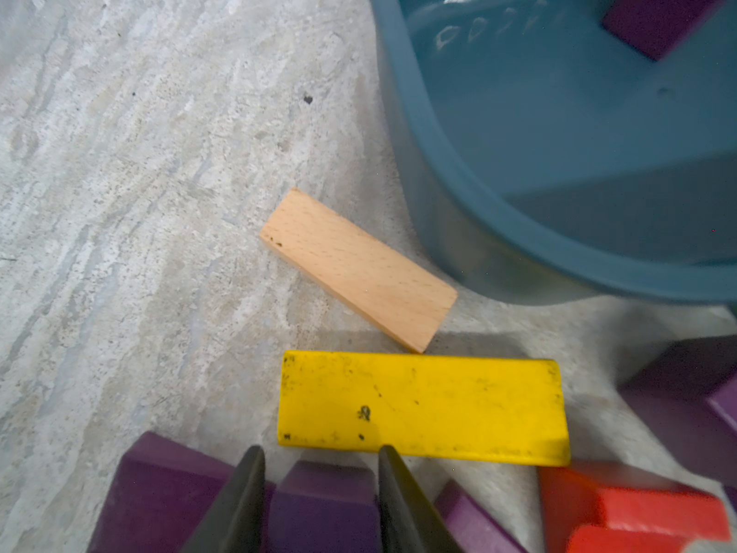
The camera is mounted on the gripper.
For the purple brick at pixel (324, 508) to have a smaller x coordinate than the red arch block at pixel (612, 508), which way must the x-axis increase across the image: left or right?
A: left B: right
B
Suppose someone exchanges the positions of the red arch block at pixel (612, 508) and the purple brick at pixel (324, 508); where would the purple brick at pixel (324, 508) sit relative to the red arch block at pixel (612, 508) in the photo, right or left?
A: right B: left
A
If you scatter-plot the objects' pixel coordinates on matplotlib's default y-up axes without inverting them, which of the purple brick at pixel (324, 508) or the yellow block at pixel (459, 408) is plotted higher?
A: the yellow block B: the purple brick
B
